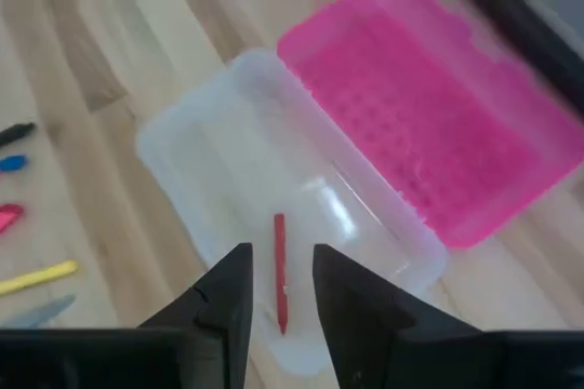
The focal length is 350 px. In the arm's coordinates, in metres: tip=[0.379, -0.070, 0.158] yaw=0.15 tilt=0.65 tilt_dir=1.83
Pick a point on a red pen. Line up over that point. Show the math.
Red pen: at (279, 269)
Where the gripper would land: (282, 284)
Gap right in the picture ≈ -0.002 m
Gap up in the picture ≈ 0.011 m
Picture right, in the arm's axes = (cos(yaw), sin(yaw)) = (cos(0.15), sin(0.15)) = (0.989, 0.149)
Picture up, in the arm's axes = (-sin(yaw), cos(yaw)) = (-0.149, 0.989)
Move = gap right × picture right + gap up × picture up = -0.002 × (0.989, 0.149) + 0.011 × (-0.149, 0.989) = (-0.004, 0.011) m
Target = tip + move = (0.379, -0.070) + (-0.004, 0.011) = (0.375, -0.059) m
Length of the move = √((-0.004)² + 0.011²) = 0.012 m
Lined up before moving (within 0.02 m)? 0.012 < 0.02, so yes
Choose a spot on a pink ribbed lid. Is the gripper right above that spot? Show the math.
Pink ribbed lid: at (422, 141)
Where the gripper would land: (282, 284)
Gap right in the picture ≈ 0.117 m
Gap up in the picture ≈ 0.113 m
Picture right, in the arm's axes = (cos(yaw), sin(yaw)) = (cos(0.15), sin(0.15)) = (0.989, 0.149)
Picture up, in the arm's axes = (-sin(yaw), cos(yaw)) = (-0.149, 0.989)
Move = gap right × picture right + gap up × picture up = 0.117 × (0.989, 0.149) + 0.113 × (-0.149, 0.989) = (0.099, 0.129) m
Target = tip + move = (0.379, -0.070) + (0.099, 0.129) = (0.478, 0.059) m
Length of the move = √(0.099² + 0.129²) = 0.163 m
Lined up (within 0.02 m)? 0.163 ≥ 0.02, so no
